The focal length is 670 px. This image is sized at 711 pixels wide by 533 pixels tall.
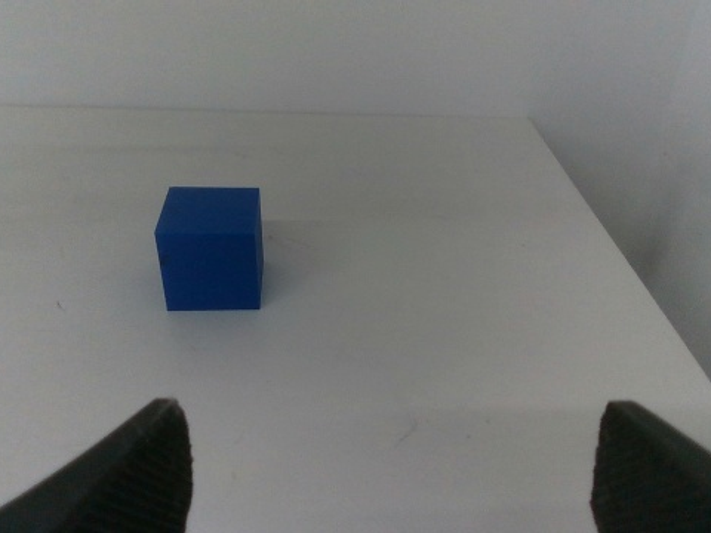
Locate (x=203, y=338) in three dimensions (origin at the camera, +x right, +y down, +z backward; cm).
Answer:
(-8.2, 3.9, -36.3)

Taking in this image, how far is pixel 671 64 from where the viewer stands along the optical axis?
0.637 metres

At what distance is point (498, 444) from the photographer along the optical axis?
0.309 m

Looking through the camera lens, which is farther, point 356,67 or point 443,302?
point 356,67

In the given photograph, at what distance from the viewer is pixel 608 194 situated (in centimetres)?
71.3

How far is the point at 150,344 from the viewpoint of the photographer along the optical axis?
358 millimetres

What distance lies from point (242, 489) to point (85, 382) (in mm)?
104

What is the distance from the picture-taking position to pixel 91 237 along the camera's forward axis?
0.441 metres

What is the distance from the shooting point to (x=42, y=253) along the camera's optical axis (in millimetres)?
421

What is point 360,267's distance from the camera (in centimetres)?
42.8

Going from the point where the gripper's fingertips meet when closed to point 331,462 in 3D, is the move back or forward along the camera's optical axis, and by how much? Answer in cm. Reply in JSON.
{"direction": "forward", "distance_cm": 17.8}

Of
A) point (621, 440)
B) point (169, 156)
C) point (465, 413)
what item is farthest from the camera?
point (169, 156)

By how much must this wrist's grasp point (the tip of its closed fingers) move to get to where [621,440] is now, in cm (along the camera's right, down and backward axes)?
(3.5, -0.3, 1.1)

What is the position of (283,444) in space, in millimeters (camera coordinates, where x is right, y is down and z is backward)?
(-32, 81, -304)

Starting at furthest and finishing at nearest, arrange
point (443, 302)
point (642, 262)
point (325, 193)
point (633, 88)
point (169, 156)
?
point (642, 262)
point (633, 88)
point (169, 156)
point (325, 193)
point (443, 302)

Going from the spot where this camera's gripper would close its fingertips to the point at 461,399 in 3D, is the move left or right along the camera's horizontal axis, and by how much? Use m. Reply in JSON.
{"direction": "right", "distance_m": 0.045}

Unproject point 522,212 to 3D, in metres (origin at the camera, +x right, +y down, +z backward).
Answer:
(0.125, -0.040, -0.501)

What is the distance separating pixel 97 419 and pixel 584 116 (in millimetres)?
538

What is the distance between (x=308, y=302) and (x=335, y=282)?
27mm

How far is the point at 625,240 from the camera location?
2.447ft

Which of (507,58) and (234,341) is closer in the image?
(234,341)

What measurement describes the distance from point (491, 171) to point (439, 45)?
138 mm

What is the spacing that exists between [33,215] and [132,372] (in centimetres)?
18.4

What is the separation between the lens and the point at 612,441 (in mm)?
111

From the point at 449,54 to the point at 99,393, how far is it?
44.1cm

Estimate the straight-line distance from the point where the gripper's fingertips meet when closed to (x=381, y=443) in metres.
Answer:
0.195

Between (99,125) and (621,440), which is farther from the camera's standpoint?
(99,125)
